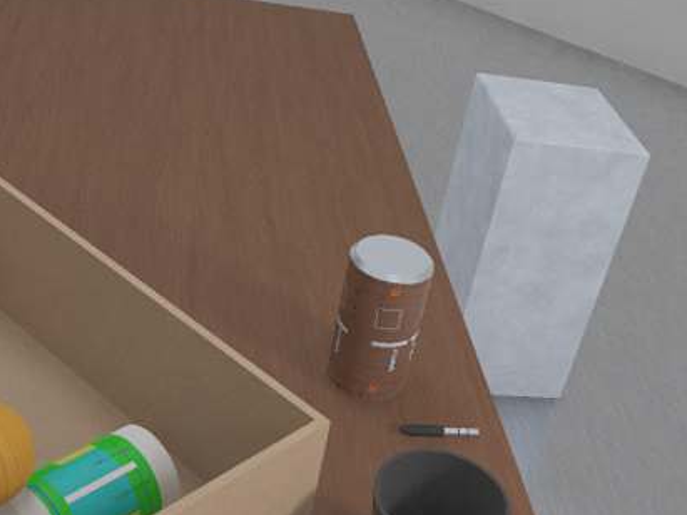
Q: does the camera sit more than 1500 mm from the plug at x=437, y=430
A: No
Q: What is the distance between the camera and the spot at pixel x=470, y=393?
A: Around 833 mm
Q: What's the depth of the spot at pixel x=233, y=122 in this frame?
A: Around 1205 mm
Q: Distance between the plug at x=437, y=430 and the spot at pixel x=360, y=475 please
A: Around 80 mm
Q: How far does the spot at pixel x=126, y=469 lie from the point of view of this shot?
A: Around 606 mm
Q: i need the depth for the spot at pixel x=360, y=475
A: Around 727 mm
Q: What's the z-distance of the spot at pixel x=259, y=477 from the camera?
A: Around 558 mm
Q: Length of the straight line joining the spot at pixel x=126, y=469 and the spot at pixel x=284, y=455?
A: Around 107 mm
